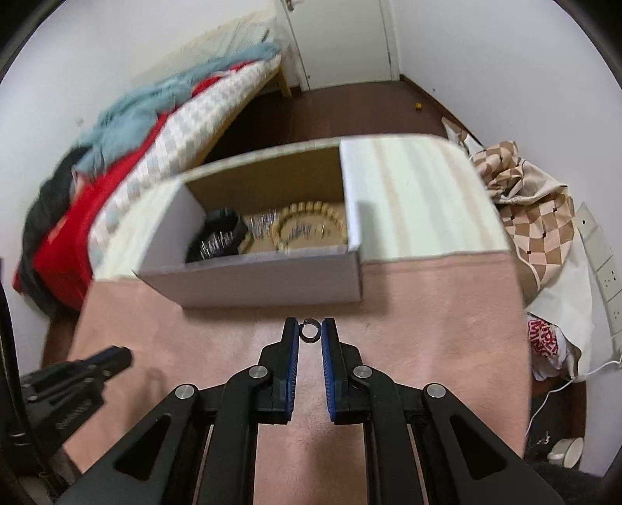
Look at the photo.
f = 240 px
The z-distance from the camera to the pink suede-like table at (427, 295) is 16.8cm.
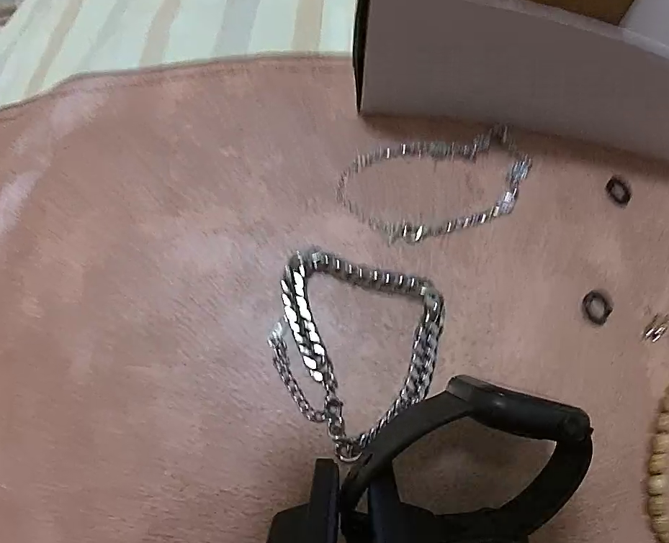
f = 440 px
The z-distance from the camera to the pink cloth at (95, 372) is 15.1cm.
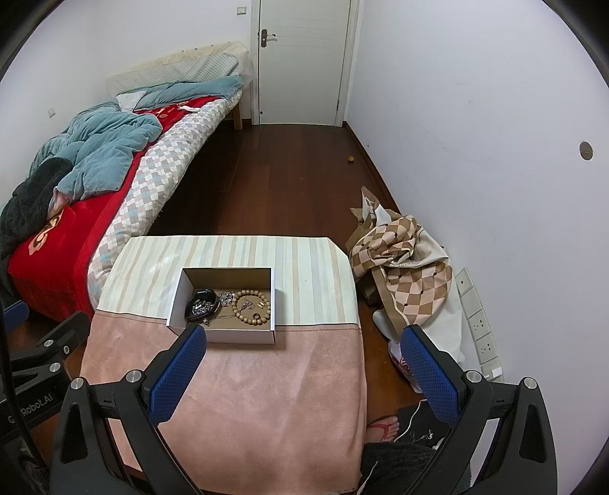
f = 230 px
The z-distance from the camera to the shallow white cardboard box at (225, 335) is 35.0cm.
